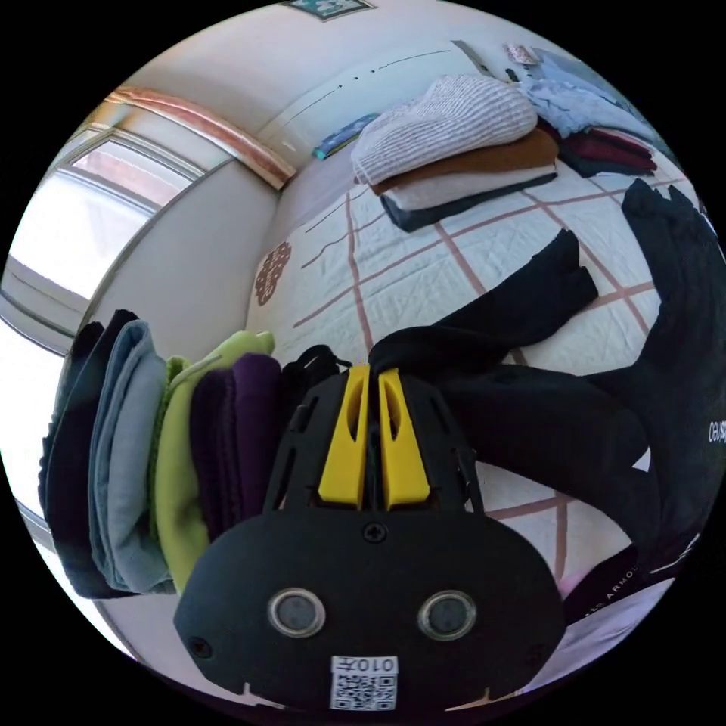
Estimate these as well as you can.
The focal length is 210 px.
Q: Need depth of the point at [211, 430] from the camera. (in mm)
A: 135
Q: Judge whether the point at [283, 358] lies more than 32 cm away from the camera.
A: yes
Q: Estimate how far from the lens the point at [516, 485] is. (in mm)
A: 169
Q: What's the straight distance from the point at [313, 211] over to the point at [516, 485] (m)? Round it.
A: 0.93
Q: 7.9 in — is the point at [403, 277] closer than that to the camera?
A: no
